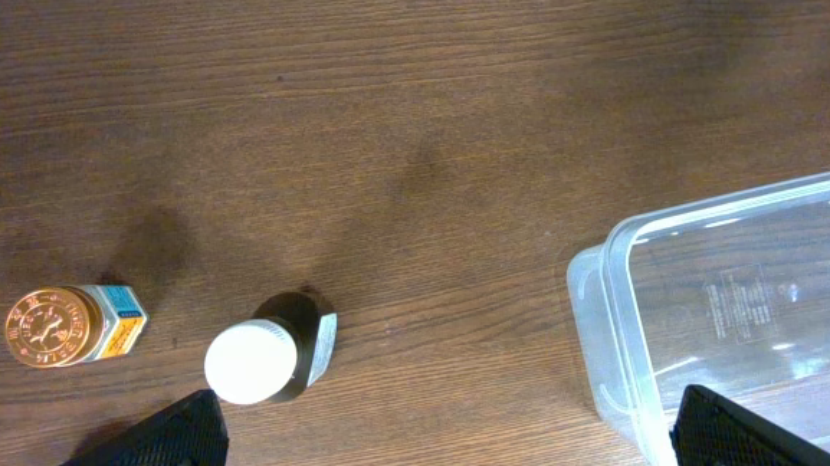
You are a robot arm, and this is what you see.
Counting only the direction the gripper points, the small dark bottle @ (269, 354) is ahead of the jaw tips by 7 centimeters.
From the fingertips, the distance to the small jar @ (76, 324) comes to 22 centimeters.
The horizontal offset in the image from the tool tip to the small dark bottle @ (269, 354) is 7 centimeters to the left.
